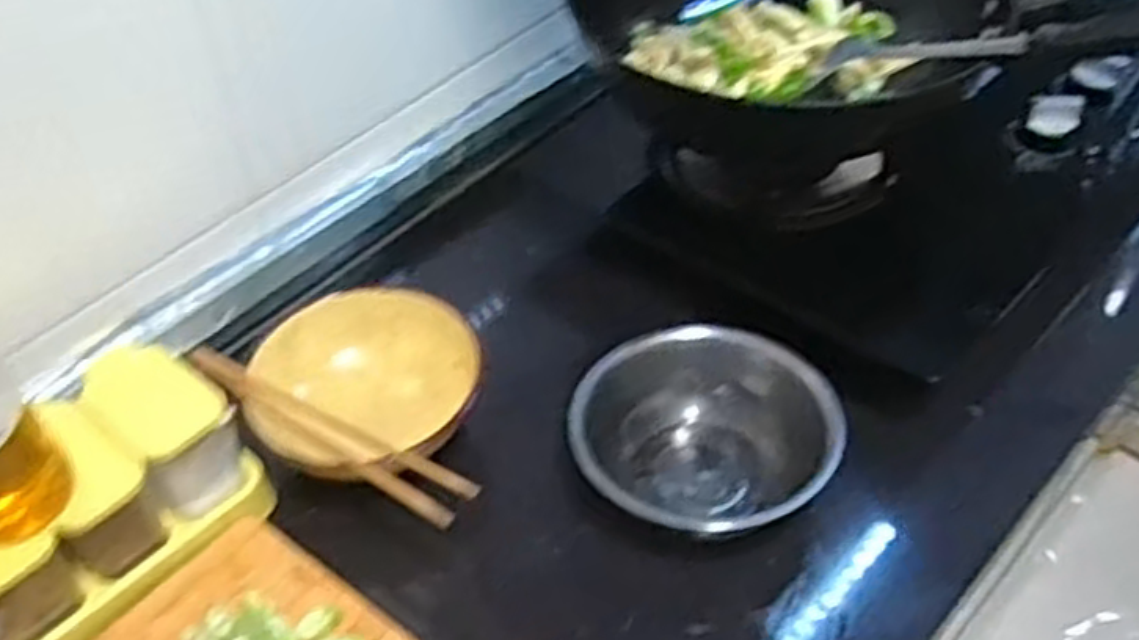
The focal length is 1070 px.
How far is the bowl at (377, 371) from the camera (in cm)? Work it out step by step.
Edges: (246, 368), (482, 368)
Physical span ≈ 17.7 cm
Span in the image = 482 − 246 = 236 px
Distance = focal length × physical span ÷ span in the image = 1070 × 17.7 ÷ 236 = 80.2 cm
